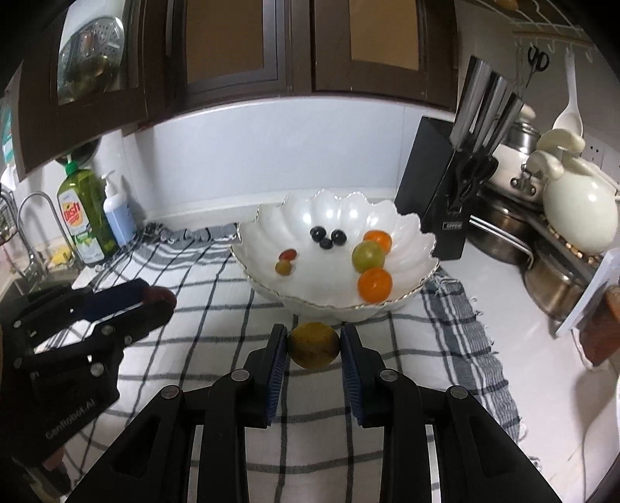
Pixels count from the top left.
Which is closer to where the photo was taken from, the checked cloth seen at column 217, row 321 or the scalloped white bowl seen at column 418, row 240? The checked cloth is the nearer one.
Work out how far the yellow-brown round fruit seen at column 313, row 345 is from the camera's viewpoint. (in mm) That's 112 mm.
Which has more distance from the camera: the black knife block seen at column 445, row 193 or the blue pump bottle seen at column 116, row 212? The blue pump bottle is the more distant one.
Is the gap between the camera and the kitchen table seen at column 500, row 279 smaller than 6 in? Nope
